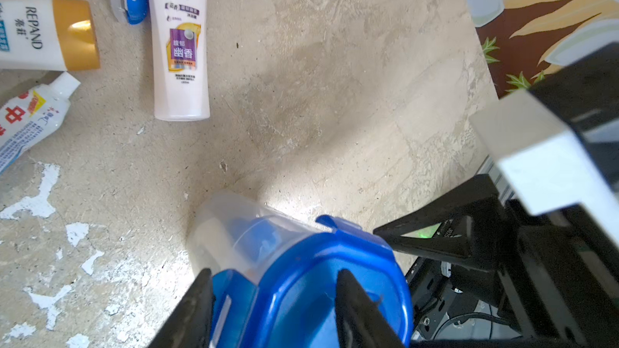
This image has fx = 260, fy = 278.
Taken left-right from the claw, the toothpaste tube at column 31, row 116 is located 0.153 m left.
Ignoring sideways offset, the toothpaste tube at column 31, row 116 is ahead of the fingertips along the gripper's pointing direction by 0.089 m.
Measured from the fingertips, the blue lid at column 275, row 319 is 0.011 m away.
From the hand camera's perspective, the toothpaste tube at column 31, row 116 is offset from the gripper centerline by 0.026 m up.
